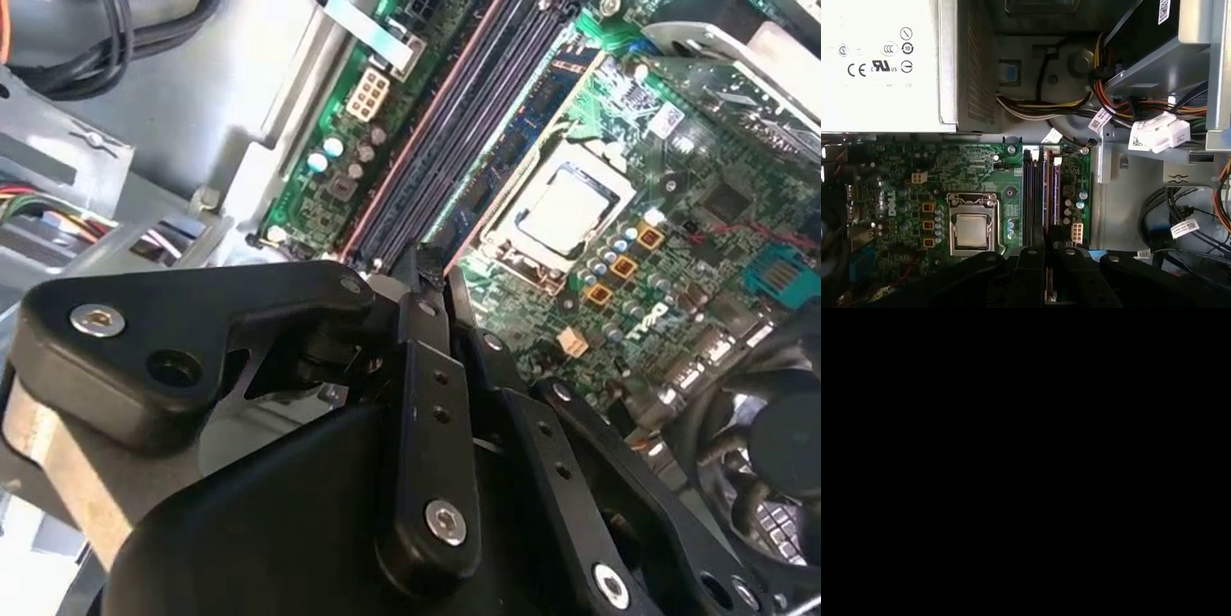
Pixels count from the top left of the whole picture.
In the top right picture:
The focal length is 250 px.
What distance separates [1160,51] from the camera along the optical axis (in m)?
0.120

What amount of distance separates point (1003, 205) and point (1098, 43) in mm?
174

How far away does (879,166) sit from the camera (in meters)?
0.255

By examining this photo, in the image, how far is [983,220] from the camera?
0.254 meters

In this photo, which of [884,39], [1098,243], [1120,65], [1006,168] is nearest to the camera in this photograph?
[884,39]

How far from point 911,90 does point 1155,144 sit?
0.412 ft

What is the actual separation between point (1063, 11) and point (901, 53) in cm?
14.1

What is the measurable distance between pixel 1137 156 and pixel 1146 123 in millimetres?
130

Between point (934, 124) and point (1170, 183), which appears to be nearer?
point (934, 124)

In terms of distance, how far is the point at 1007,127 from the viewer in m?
0.259

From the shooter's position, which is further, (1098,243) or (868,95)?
(1098,243)

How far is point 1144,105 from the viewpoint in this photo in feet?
0.795

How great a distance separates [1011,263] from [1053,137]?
0.159m

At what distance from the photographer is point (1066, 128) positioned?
26.0cm

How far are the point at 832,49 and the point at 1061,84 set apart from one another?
7.57 inches

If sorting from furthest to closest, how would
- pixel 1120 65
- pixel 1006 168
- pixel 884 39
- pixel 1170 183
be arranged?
pixel 1006 168
pixel 1170 183
pixel 1120 65
pixel 884 39

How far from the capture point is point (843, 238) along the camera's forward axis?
0.208 metres

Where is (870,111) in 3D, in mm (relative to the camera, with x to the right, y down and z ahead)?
(-68, -20, 108)

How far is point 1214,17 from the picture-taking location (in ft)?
0.331

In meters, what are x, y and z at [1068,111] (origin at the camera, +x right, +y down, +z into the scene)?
(0.040, -0.043, 0.246)

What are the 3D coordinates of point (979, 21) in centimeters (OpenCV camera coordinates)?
(-2.9, -8.3, 15.6)

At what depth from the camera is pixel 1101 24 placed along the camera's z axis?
213 millimetres

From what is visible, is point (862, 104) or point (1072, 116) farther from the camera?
point (1072, 116)
